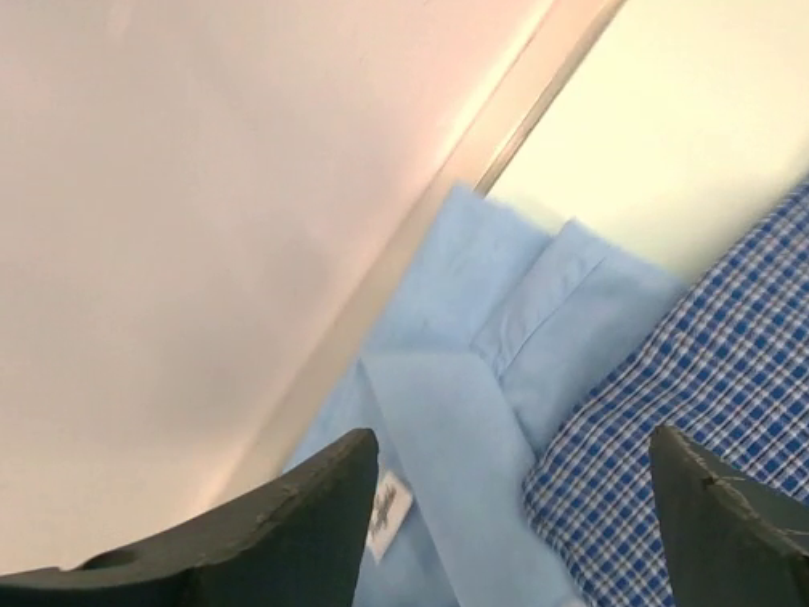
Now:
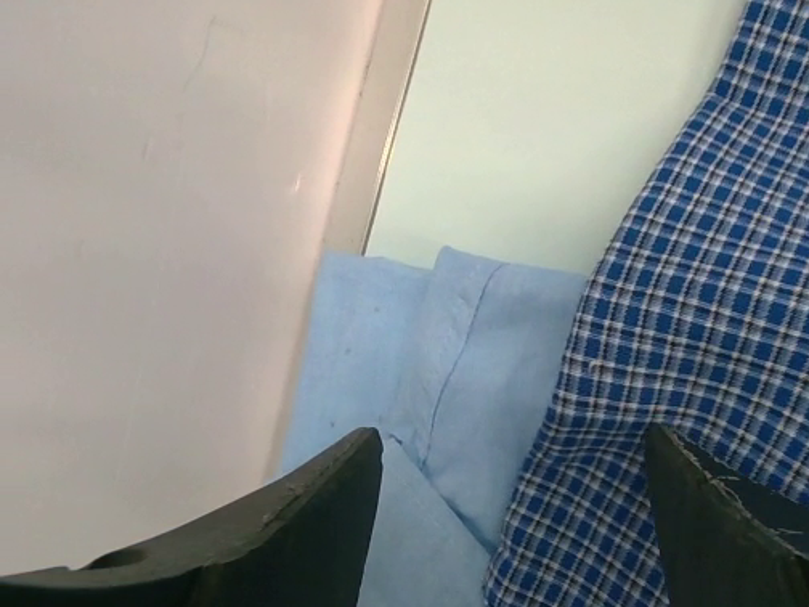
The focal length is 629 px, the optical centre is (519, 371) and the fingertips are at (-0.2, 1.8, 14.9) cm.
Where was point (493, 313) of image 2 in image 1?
[599, 283]
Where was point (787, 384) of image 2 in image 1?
[803, 400]
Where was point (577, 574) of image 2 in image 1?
[598, 493]
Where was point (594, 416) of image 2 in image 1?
[642, 389]
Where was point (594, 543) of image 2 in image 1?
[617, 474]
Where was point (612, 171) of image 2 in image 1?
[719, 207]
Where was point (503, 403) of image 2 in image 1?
[583, 351]
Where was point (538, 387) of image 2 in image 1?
[614, 348]
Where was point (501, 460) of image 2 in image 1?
[565, 394]
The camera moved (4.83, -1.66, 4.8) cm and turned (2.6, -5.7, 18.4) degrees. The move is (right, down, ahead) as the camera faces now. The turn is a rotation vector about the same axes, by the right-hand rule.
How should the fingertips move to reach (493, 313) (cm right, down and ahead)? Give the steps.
Match in image 1: (599, 283)
Lens distortion: small
Without the rotation = (599, 283) rotated by (-2.6, 5.7, -18.4) degrees = (634, 279)
Disparity in x = 634 − 493 = 141 px
Pixels from centre = 634 − 519 = 115 px
Depth = (focal length × move right − pixels from centre × move ahead) / disparity = (629 × 4.83 − 115 × 4.8) / 141 = (3038.07 − 552) / 141 = 2486.07 / 141 = 17.6 cm
Right of the camera = (x − centre x) × depth / focal length = (493 − 519) × 17.6 / 629 = -0.7 cm
Down from the camera = (y − centre y) × depth / focal length = (313 − 371) × 17.6 / 629 = -1.6 cm
Offset = (right, down, depth) − fingertips = (-0.7, -1.6, 17.6) − (-0.2, 1.8, 14.9) = (-0.5, -3.4, 2.7) cm
Is that point where the fingertips would close? no
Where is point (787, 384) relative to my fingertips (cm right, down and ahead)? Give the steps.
Match in image 1: (803, 400)
Lens distortion: small
Without the rotation = (803, 400) rotated by (-2.6, 5.7, -18.4) degrees = (880, 324)
Disparity in x = 880 − 787 = 93 px
Pixels from centre = 880 − 519 = 361 px
Depth = (focal length × move right − pixels from centre × move ahead) / disparity = (629 × 4.83 − 361 × 4.8) / 93 = (3038.07 − 1732.8) / 93 = 1305.27 / 93 = 14.0 cm
Right of the camera = (x − centre x) × depth / focal length = (787 − 519) × 14.0 / 629 = 6.0 cm
Down from the camera = (y − centre y) × depth / focal length = (384 − 371) × 14.0 / 629 = 0.3 cm
Offset = (right, down, depth) − fingertips = (6.0, 0.3, 14.0) − (-0.2, 1.8, 14.9) = (6.2, -1.5, -0.9) cm
Is that point where the fingertips would close? no
